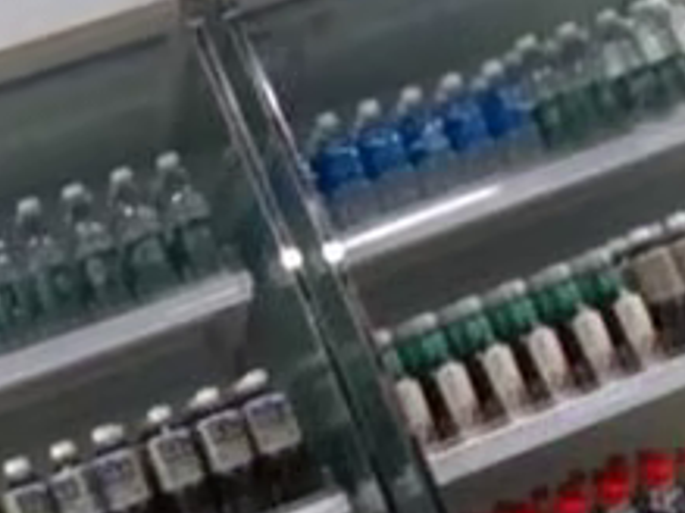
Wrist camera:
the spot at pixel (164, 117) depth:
169 centimetres
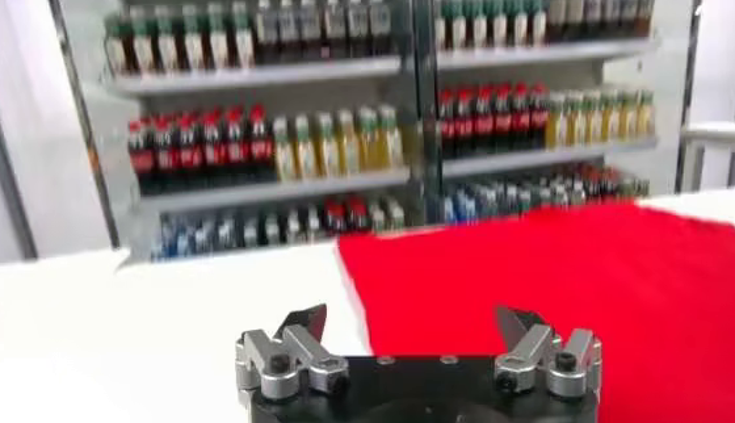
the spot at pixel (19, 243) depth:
193 centimetres
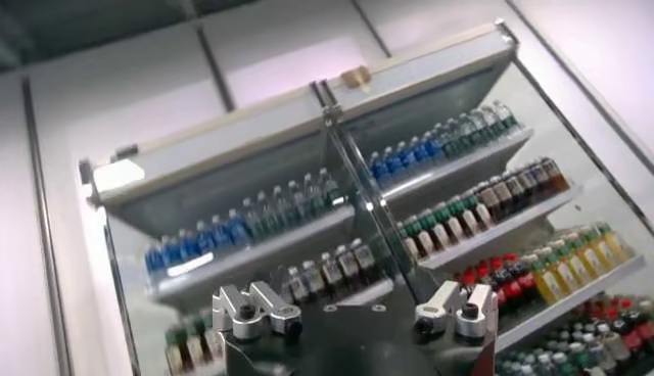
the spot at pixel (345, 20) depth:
286 centimetres
